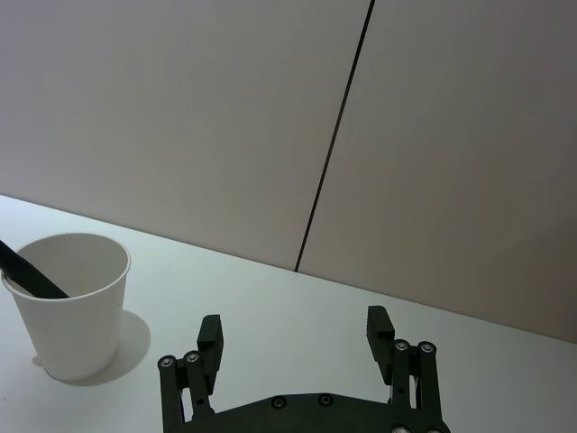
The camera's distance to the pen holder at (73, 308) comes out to 0.26 m.
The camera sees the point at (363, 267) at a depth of 0.49 m.
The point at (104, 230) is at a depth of 0.50 m.
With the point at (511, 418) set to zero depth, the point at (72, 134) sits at 0.07 m.
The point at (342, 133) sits 0.41 m from the camera.
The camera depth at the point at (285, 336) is 0.41 m.
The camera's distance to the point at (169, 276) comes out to 0.45 m.
